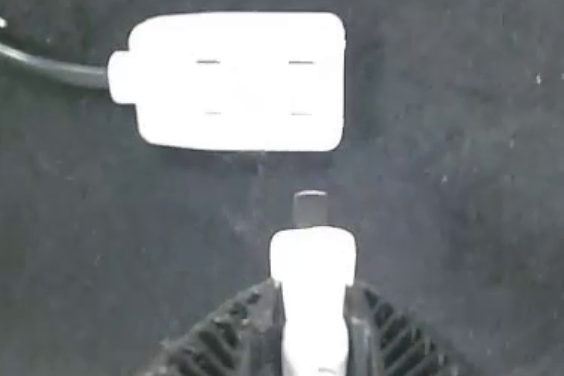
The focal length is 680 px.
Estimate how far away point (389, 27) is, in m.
0.171
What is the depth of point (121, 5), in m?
0.169
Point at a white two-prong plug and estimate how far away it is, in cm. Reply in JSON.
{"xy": [313, 289], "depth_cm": 12.5}
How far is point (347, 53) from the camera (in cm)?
17.3
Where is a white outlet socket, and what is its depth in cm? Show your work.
Location: (240, 81)
Endpoints: (108, 81), (343, 81)
Size in pixels = 343 - 108 = 235 px
Actual size ≈ 5.8 cm
Distance from the camera = focal length × actual size / size in pixels = 680 × 5.8 / 235 = 16.8 cm
